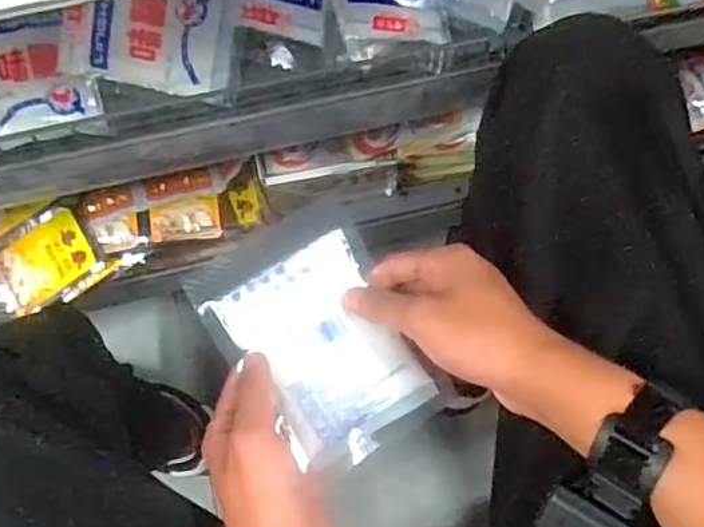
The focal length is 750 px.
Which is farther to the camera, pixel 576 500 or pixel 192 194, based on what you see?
pixel 192 194

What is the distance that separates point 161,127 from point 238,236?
24.8 centimetres

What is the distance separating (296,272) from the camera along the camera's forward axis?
18.80 inches

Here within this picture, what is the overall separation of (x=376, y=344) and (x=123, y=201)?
0.43 m

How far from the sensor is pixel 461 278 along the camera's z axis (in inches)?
16.81

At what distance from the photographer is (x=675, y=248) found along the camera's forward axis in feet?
1.49

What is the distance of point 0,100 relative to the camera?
1.944ft

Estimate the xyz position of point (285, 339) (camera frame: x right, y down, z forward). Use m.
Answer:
(-0.042, 0.048, 0.472)

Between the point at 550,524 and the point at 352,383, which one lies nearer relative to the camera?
the point at 550,524

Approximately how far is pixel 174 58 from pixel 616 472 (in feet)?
1.42

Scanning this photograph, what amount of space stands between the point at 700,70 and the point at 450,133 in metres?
0.27

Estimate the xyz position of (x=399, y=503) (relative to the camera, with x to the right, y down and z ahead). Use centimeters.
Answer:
(5.9, 30.0, 92.5)

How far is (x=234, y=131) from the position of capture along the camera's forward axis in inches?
24.45

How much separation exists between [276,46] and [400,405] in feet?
0.99

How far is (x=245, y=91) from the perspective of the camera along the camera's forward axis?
60.7 centimetres

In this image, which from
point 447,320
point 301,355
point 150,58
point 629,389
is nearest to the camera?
point 629,389

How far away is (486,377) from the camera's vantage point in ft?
1.35

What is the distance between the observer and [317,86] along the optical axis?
612mm

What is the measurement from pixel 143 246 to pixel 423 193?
30.5 cm

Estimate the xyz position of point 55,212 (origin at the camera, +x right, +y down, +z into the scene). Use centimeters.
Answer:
(-30.3, -5.2, 77.9)

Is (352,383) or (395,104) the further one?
(395,104)

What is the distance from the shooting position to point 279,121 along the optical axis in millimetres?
621

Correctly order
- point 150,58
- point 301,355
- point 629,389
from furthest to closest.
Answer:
1. point 150,58
2. point 301,355
3. point 629,389
